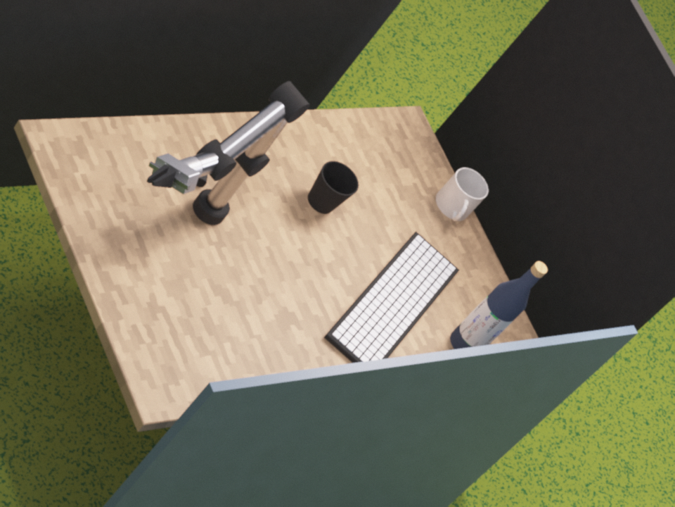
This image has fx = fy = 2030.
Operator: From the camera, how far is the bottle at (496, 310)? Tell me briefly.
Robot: 4.28 m, roughly.
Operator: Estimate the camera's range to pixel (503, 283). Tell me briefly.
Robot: Maybe 4.29 m.
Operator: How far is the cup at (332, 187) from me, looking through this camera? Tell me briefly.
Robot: The cup at (332, 187) sits about 4.45 m away.
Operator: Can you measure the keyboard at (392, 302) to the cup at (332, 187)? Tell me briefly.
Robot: Looks like 0.30 m.
